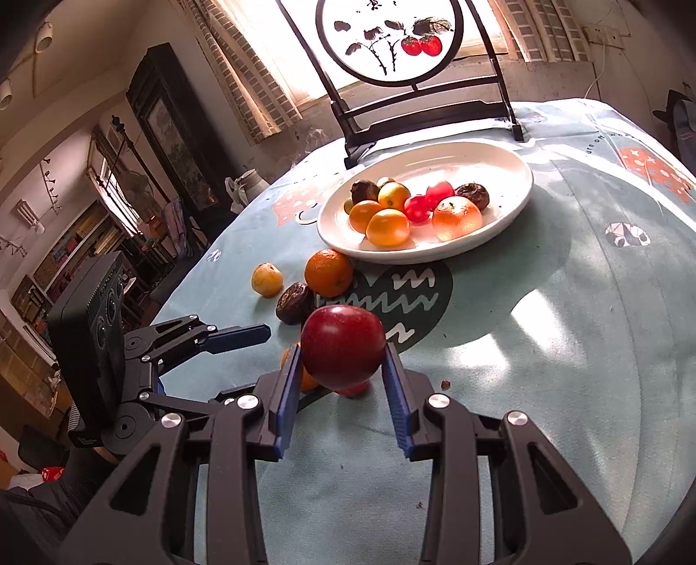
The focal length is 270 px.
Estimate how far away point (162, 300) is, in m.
1.695
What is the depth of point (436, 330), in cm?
18.6
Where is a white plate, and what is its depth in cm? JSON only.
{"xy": [460, 163], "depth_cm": 32.5}
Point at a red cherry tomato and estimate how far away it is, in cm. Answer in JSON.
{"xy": [440, 191], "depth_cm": 23.5}
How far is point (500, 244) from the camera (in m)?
0.206
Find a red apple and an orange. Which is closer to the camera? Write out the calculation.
Red apple: pixel (342, 342), depth: about 10.8 cm
Orange: pixel (327, 269), depth: about 24.1 cm
Depths: 10.8 < 24.1
Closer to the camera: red apple
